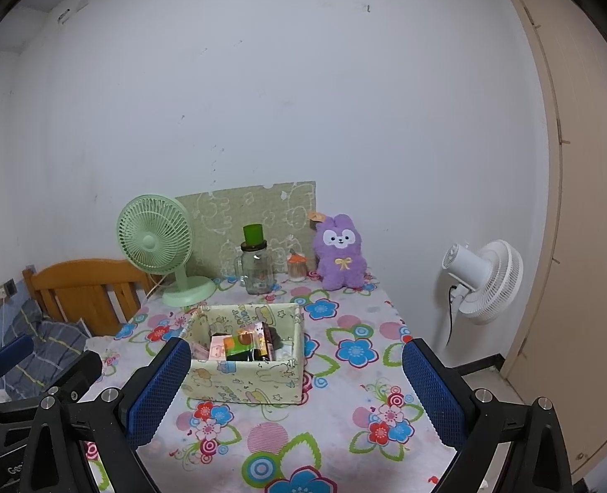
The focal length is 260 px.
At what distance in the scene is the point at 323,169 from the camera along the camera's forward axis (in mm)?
746

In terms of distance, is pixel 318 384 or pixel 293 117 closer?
pixel 318 384

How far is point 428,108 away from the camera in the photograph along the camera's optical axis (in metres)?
0.69

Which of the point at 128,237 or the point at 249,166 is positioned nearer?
the point at 128,237

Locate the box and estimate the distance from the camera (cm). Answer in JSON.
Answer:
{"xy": [248, 381], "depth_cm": 31.9}

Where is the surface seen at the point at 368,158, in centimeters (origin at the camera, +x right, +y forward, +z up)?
(19.9, 74.0, 27.3)

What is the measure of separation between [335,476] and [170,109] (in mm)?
960

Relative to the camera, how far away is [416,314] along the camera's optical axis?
91.8 centimetres

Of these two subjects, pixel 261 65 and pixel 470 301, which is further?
pixel 470 301

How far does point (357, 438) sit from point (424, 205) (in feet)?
2.42

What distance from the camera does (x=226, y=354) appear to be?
36.3cm

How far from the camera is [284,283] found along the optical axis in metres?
0.75

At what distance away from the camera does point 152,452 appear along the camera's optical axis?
231mm

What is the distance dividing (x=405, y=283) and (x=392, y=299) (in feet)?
0.25

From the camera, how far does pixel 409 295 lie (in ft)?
2.92

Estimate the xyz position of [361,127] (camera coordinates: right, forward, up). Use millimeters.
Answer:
(176, 708, 365)

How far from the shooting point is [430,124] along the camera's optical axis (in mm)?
707

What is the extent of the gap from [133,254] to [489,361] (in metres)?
1.72
